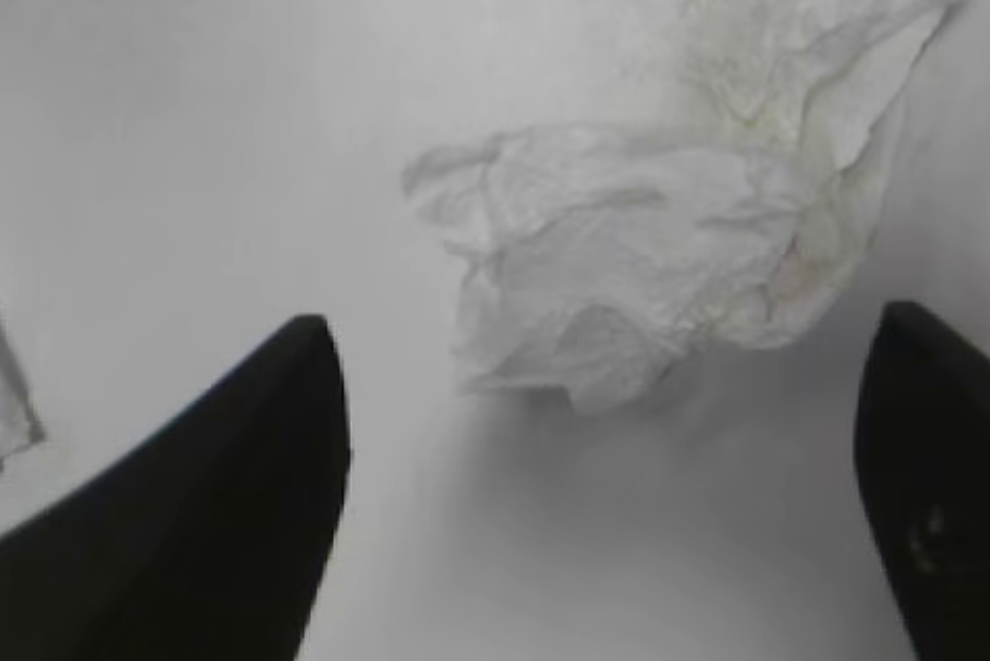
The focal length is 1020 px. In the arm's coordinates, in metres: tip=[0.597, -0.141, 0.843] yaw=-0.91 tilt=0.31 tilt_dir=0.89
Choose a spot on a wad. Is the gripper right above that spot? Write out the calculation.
Wad: pixel (674, 232)
Where the gripper would land: (623, 287)
Offset right in the image ≈ 0.010 m
Offset up in the image ≈ 0.009 m
Image right, in the arm's axes = (cos(yaw), sin(yaw)) = (cos(-0.91), sin(-0.91)) = (0.614, -0.790)
Image up, in the arm's axes = (-sin(yaw), cos(yaw)) = (0.790, 0.614)
Move = offset right × image right + offset up × image up = 0.010 × (0.614, -0.790) + 0.009 × (0.790, 0.614) = (0.013, -0.002) m
Target = tip + move = (0.597, -0.141) + (0.013, -0.002) = (0.610, -0.143) m
Distance to move = √(0.013² + (-0.002)²) = 0.013 m
Lined up (within 0.02 m)? 0.013 < 0.02, so yes
